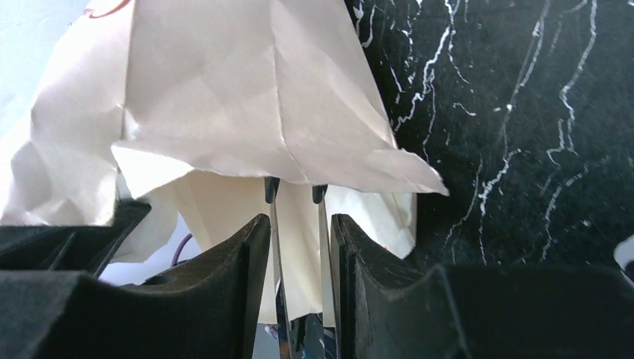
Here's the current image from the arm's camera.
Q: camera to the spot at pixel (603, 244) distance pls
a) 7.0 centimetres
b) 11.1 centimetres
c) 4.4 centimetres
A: b
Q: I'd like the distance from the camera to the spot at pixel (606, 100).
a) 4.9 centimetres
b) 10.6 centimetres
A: b
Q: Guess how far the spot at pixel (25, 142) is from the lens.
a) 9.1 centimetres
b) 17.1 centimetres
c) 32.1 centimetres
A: a
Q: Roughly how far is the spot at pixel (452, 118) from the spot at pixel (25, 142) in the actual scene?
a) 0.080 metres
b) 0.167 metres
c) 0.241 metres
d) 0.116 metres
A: b
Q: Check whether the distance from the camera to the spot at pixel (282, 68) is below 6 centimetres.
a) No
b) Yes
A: a
